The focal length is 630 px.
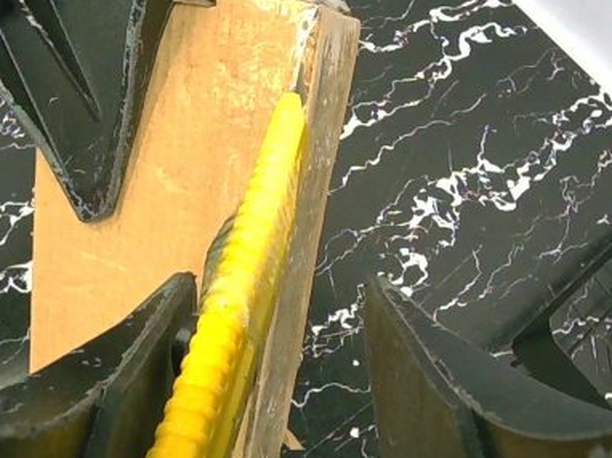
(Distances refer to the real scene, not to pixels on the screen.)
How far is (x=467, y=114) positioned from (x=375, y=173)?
0.125 metres

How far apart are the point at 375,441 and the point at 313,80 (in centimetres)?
15.3

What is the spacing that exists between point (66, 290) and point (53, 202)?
0.107 feet

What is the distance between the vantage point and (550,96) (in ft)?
2.087

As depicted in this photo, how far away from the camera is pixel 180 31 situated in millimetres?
188

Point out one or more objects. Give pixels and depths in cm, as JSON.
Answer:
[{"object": "yellow utility knife", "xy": [241, 297], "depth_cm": 11.6}]

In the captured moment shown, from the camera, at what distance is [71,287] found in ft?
0.733

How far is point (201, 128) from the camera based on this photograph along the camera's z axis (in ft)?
0.634

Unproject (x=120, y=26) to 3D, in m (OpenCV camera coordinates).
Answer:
(-0.055, -0.060, 0.183)

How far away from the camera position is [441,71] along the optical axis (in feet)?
2.020

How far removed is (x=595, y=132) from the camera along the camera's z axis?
2.060 feet

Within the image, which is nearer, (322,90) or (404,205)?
(322,90)

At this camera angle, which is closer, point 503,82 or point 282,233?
point 282,233

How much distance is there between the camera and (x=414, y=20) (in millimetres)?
641

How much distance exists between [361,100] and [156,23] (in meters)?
0.408

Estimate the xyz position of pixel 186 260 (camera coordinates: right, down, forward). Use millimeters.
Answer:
(-39, 10, 205)

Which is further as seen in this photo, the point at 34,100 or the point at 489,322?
the point at 489,322

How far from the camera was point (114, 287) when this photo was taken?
21.7 cm
